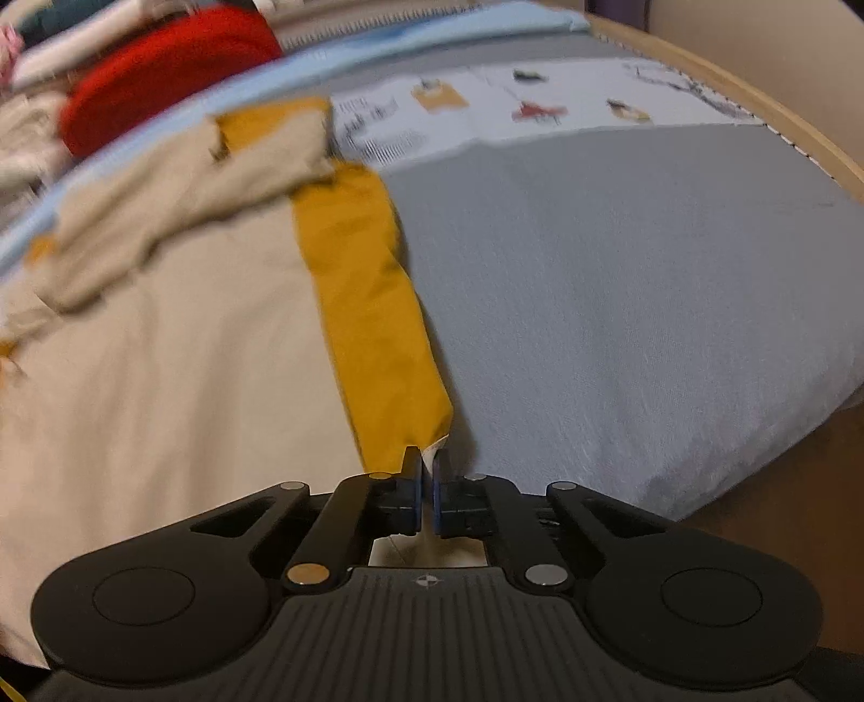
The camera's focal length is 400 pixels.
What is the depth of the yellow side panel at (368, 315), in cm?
25.6
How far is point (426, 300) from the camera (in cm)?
26.4
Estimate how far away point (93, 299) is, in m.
0.324
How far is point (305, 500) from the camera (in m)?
0.086
